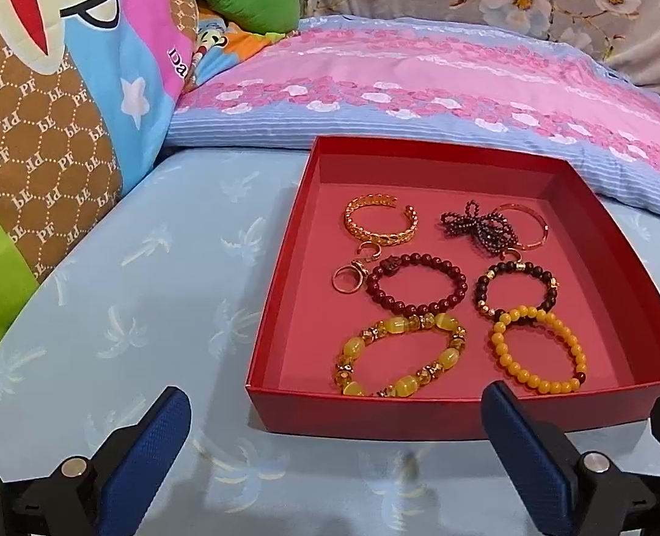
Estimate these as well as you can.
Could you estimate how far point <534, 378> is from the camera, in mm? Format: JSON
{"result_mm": 185}
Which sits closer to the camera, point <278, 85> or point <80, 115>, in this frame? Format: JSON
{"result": "point <80, 115>"}
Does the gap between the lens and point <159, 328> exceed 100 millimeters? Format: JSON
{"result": true}
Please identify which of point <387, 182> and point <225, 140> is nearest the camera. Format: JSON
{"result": "point <387, 182>"}
